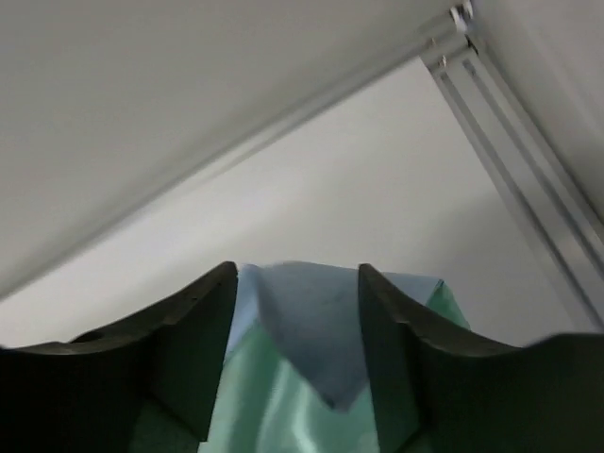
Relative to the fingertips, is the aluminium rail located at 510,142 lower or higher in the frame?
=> higher
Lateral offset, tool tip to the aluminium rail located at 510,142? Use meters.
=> 0.231 to the right
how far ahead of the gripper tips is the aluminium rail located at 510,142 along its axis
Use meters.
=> 0.261
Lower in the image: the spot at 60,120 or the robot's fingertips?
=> the robot's fingertips
